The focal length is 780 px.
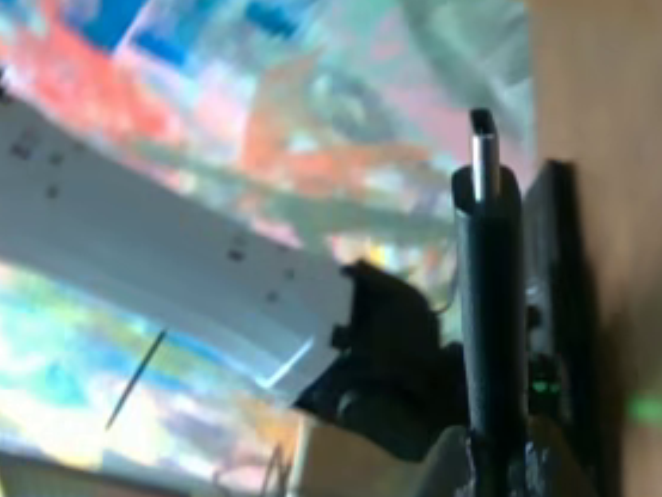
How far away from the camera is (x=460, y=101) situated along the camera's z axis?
994mm

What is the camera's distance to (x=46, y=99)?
43.12 inches

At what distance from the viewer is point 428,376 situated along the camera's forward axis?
422 millimetres

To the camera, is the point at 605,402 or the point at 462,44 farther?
the point at 462,44

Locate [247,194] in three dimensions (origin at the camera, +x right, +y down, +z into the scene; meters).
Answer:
(-0.116, -0.080, 1.181)

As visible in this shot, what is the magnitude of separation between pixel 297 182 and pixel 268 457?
0.819 m

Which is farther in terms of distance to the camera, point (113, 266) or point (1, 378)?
point (1, 378)

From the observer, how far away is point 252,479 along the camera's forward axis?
1737 millimetres

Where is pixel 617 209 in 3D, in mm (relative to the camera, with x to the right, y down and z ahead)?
(183, -25, 474)

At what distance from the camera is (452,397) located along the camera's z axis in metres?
0.425

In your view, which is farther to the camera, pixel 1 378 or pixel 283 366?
pixel 1 378

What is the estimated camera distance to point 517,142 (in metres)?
1.027

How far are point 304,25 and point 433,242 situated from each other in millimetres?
412

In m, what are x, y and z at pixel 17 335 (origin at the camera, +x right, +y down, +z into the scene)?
(-0.585, 0.164, 1.633)

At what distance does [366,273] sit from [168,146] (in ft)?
2.494

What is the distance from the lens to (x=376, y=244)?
1222mm

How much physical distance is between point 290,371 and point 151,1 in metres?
0.680

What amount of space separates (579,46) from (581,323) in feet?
0.861

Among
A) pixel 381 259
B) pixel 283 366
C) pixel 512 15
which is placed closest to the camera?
pixel 283 366

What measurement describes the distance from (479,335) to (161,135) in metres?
1.069

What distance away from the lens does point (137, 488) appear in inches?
60.77

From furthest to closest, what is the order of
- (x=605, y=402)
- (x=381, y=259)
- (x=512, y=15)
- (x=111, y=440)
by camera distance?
(x=111, y=440)
(x=381, y=259)
(x=512, y=15)
(x=605, y=402)

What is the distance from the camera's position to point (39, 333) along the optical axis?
161.6 cm
